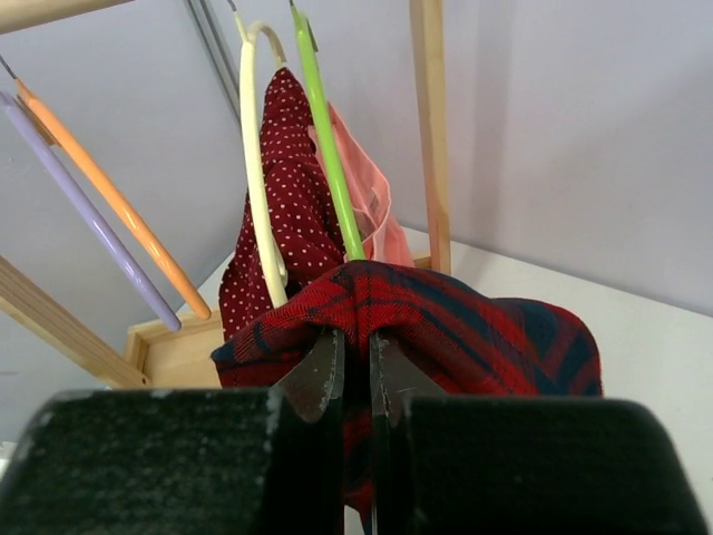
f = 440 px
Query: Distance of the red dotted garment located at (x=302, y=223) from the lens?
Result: 0.417m
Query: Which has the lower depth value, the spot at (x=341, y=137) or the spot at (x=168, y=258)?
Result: The spot at (x=168, y=258)
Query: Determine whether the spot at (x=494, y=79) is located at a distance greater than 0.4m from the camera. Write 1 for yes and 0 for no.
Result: 1
